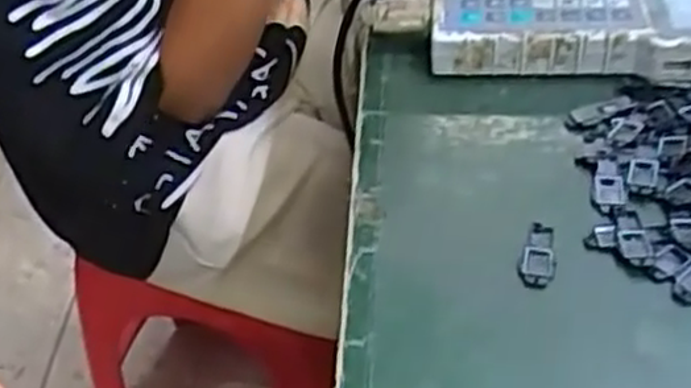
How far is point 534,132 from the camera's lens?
52.2cm

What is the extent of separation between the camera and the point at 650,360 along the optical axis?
40.5 centimetres

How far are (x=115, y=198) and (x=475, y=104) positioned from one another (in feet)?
1.110

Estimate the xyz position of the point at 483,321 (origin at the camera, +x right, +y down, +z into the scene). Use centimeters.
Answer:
(6.3, 5.9, 43.4)

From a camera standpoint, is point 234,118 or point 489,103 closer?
point 489,103

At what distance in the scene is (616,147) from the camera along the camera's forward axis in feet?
1.654

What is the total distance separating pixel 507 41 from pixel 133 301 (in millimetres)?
507

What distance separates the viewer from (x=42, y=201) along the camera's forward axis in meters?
0.795

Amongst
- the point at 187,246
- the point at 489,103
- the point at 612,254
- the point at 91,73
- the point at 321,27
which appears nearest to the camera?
the point at 612,254

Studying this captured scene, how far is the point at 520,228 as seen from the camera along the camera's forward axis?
46.7 centimetres

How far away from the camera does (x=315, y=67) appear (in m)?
0.856

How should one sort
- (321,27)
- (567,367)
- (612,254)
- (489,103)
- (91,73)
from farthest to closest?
(321,27), (91,73), (489,103), (612,254), (567,367)

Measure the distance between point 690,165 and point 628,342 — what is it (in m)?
0.125

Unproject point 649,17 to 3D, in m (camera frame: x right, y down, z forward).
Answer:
(0.179, -0.104, 0.561)

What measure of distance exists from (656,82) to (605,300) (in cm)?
17.4

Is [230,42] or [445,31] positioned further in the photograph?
[230,42]

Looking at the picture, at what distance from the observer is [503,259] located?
1.491ft

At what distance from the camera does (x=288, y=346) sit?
82.4cm

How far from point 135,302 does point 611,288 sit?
573 mm

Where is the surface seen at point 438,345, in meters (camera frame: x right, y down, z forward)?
(0.042, 0.068, 0.426)

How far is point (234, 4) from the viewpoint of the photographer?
26.52 inches

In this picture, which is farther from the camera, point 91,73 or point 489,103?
point 91,73

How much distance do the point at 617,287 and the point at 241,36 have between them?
36.5 centimetres
